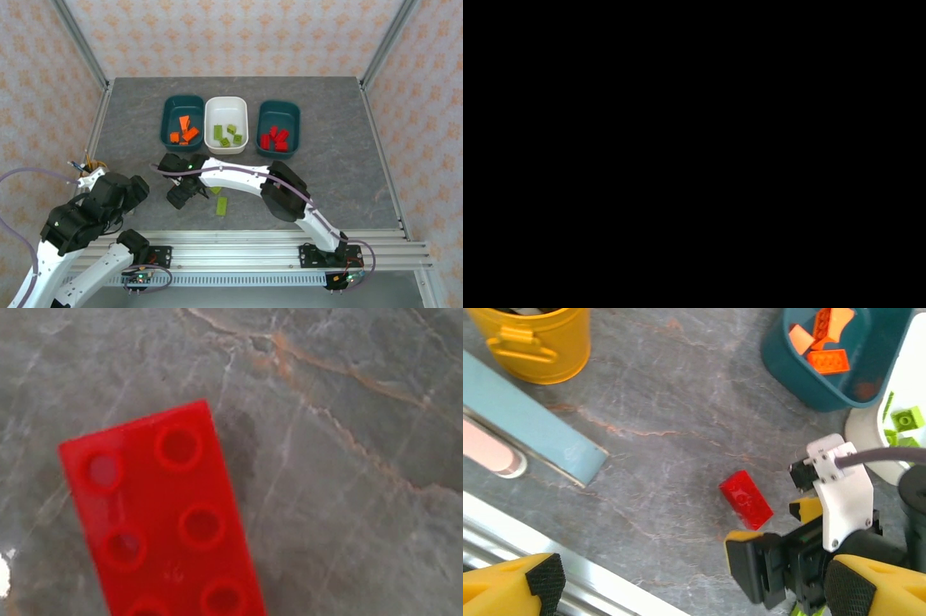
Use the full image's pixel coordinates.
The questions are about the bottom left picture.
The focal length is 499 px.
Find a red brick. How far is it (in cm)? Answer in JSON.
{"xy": [175, 574], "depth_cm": 10.2}
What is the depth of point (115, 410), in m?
0.12
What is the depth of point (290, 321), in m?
0.11
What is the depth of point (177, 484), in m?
0.10
